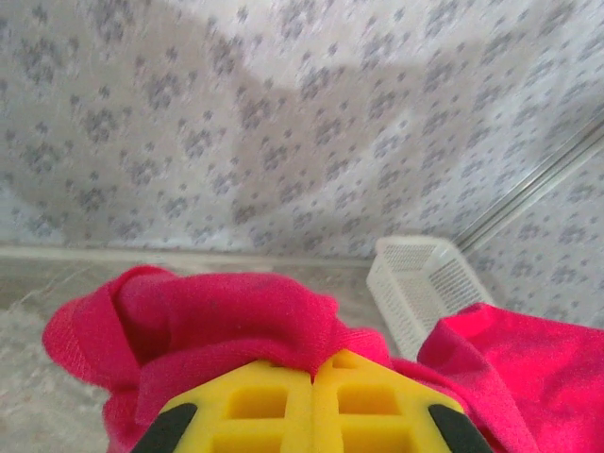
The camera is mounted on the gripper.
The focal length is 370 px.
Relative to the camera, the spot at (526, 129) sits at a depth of 67.7 centimetres.
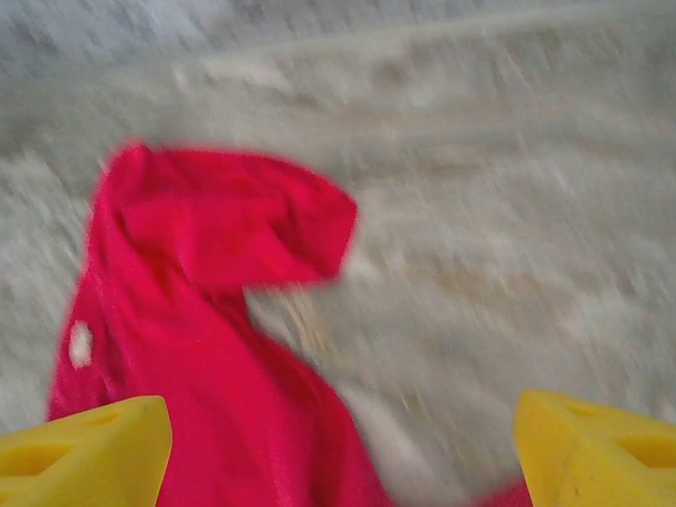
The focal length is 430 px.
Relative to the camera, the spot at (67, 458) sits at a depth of 6.6 centimetres.
